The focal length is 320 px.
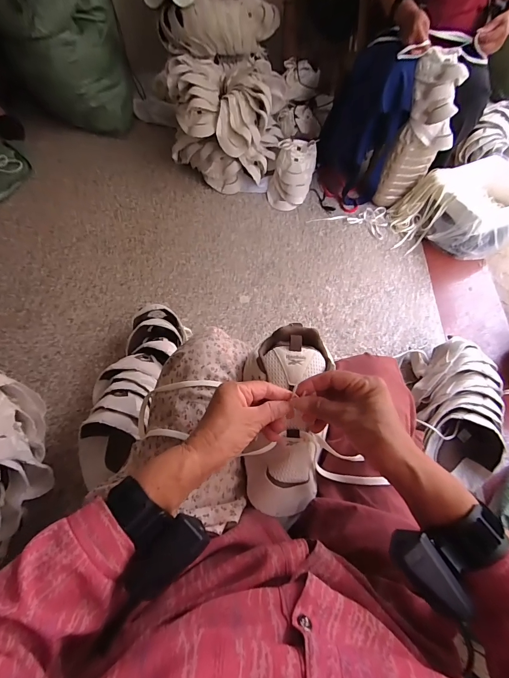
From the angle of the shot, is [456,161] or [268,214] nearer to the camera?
[268,214]

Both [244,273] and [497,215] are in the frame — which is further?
[497,215]

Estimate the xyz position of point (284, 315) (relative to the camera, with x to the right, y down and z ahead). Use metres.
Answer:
(0.093, -0.073, 1.013)

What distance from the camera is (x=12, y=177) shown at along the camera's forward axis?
128.3 cm

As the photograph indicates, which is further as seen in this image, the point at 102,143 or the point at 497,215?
the point at 102,143

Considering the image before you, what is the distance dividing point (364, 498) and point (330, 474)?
0.150 ft

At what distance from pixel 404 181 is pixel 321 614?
1.356 m

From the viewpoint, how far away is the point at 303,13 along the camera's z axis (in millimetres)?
1287

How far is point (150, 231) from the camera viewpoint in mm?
1177

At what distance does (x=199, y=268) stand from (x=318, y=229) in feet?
1.566

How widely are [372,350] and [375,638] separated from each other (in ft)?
2.560

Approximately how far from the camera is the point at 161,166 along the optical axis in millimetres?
1382

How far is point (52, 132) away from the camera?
4.813 ft

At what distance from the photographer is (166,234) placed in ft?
3.860

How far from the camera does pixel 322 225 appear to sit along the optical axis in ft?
4.081

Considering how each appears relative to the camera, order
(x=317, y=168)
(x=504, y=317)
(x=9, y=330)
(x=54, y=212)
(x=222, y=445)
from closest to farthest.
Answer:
(x=222, y=445) < (x=9, y=330) < (x=504, y=317) < (x=54, y=212) < (x=317, y=168)

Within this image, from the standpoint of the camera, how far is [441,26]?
3.467 feet

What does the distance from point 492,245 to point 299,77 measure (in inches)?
40.09

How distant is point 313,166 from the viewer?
1.277 metres

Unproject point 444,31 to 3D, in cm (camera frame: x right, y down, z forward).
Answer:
(61.4, -99.7, 104.9)

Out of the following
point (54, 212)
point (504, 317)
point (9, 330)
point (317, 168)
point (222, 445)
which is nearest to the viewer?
point (222, 445)

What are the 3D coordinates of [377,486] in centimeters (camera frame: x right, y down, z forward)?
(14.1, 17.0, 37.3)

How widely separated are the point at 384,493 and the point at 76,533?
1.023 ft
